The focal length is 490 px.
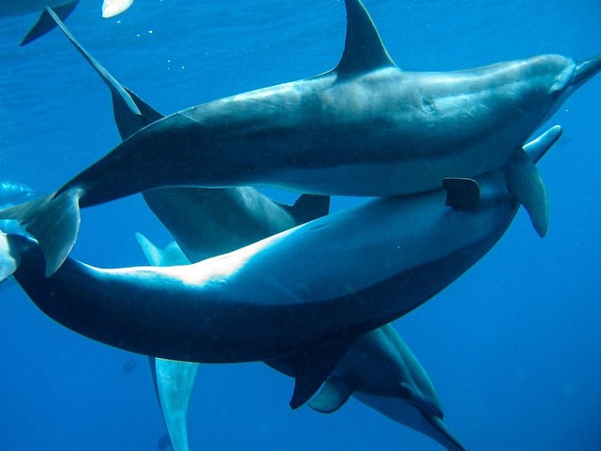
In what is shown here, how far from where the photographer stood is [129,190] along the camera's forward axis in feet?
9.14

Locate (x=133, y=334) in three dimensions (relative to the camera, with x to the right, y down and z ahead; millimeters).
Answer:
(-946, 618, 2726)

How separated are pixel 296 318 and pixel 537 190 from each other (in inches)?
82.8

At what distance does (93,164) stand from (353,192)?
5.58 ft

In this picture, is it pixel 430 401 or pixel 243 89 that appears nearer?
pixel 430 401

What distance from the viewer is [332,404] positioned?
152 inches

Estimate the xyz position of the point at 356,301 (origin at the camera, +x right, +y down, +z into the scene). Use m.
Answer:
(0.35, 0.48, 3.09)

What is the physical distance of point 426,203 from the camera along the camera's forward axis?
346 cm

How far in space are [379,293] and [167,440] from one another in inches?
688

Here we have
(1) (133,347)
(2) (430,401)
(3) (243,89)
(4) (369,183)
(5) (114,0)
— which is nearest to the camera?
(1) (133,347)

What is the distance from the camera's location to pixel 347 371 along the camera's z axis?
421 centimetres

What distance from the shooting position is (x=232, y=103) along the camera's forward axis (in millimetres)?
2986

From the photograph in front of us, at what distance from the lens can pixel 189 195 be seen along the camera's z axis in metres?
4.20

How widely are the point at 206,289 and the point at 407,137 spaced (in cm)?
163

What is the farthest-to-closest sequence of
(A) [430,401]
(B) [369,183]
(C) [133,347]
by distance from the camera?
(A) [430,401], (B) [369,183], (C) [133,347]

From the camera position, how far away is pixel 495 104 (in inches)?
141

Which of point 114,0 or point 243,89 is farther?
point 243,89

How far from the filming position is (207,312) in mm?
2847

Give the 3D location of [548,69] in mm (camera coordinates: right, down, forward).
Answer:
(1965, -1233, 3938)

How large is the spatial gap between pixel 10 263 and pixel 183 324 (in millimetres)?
959

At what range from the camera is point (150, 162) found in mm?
2772

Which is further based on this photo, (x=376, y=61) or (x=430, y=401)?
(x=430, y=401)

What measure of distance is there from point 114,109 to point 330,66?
3244cm
